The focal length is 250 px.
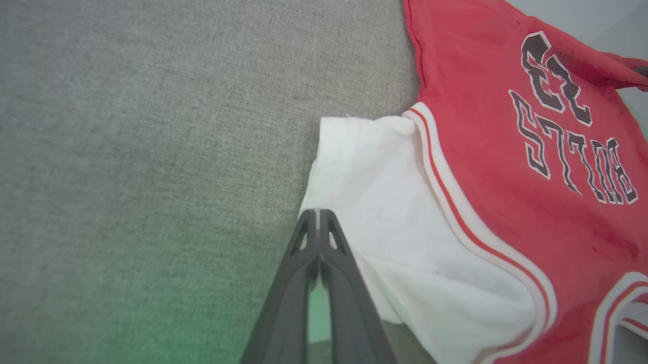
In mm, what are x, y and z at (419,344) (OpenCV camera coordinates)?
(42, 71, 109)

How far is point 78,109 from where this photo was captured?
0.096 m

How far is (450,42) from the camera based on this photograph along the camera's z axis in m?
0.166

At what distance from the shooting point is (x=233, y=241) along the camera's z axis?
99 millimetres

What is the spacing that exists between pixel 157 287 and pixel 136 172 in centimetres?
4.4

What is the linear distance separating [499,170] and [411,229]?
7.0 centimetres

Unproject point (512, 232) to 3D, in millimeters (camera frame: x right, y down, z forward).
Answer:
(101, 27, 133)

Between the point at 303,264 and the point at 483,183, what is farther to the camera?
the point at 483,183

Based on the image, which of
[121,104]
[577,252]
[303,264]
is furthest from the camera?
[577,252]

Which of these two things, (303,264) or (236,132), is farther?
(236,132)

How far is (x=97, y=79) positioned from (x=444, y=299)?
0.176 m

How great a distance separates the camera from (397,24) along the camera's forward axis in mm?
164

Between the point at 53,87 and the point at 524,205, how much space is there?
241 millimetres

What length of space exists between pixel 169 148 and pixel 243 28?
0.075 meters

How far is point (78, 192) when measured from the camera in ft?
0.291

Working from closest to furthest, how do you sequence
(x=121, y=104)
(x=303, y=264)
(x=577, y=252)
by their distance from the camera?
(x=303, y=264)
(x=121, y=104)
(x=577, y=252)

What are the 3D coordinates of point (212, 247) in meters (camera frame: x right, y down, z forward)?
(-0.043, 0.025, 0.097)

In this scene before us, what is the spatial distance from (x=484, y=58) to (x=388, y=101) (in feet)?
0.311

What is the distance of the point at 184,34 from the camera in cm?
11.8

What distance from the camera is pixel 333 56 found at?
5.40 inches

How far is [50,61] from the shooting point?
0.318 feet

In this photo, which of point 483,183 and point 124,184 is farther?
point 483,183

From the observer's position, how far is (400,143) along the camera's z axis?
0.127 meters
